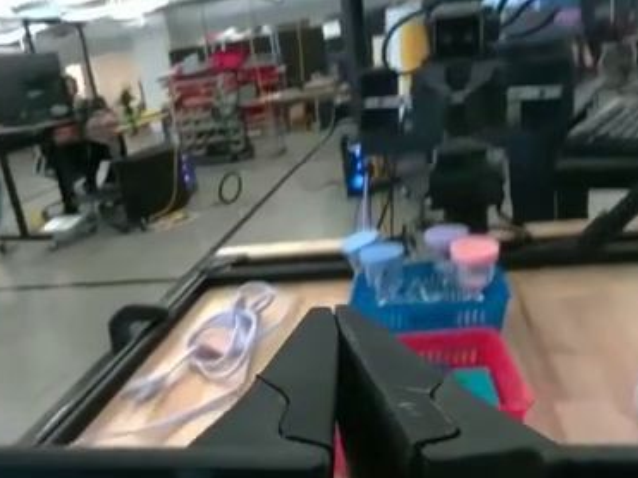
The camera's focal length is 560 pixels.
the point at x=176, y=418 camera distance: 0.48 meters
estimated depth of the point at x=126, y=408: 0.51 meters
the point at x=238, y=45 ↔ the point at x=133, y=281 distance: 2.71 meters
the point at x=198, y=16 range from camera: 4.93 meters
